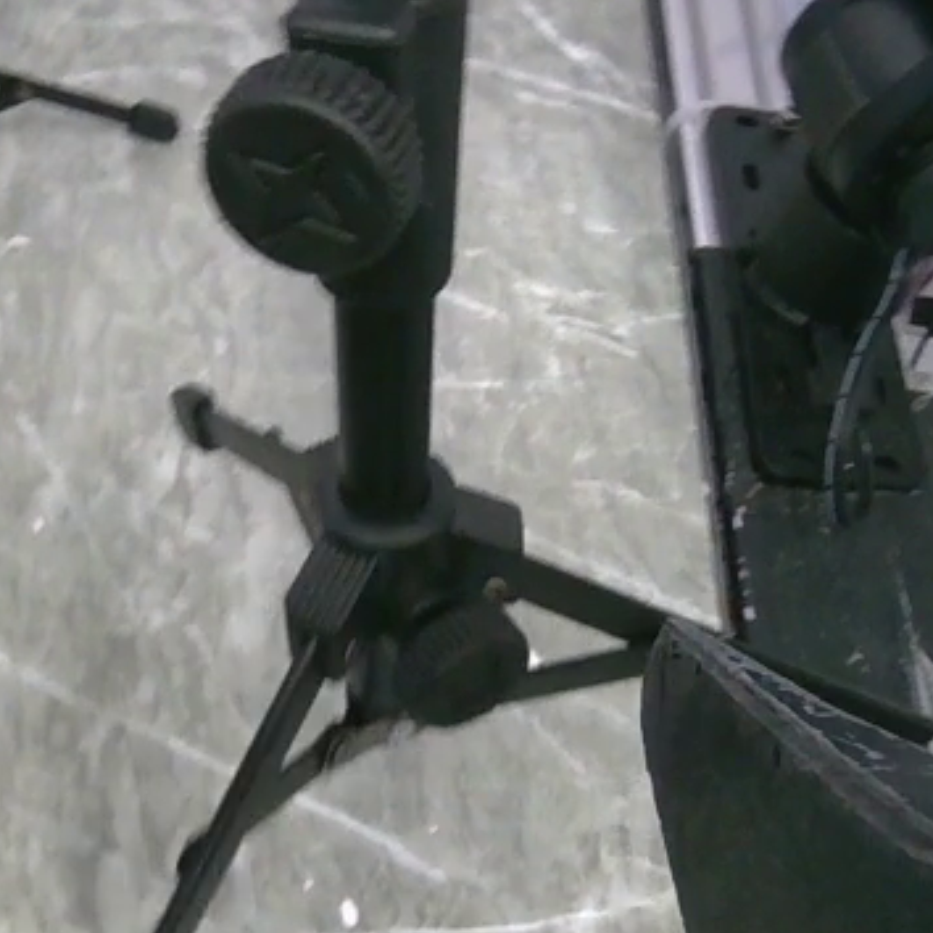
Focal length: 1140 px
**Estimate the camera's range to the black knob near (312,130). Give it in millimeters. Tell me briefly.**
Maybe 111 millimetres.

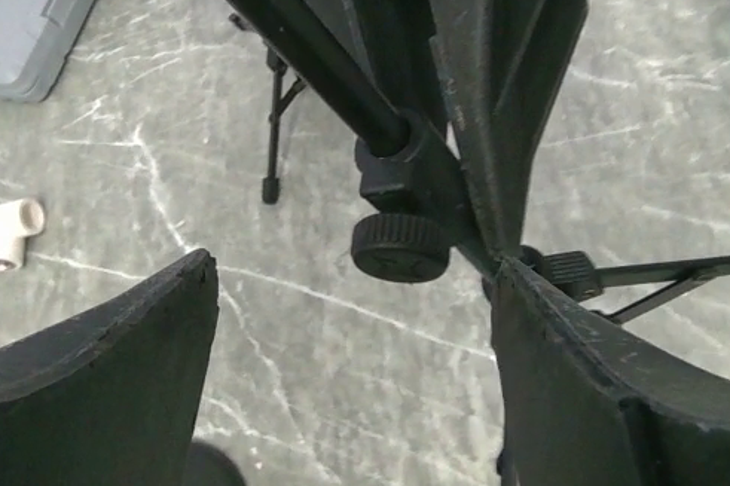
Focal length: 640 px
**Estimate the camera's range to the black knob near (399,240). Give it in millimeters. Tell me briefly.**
Maybe 144 millimetres.

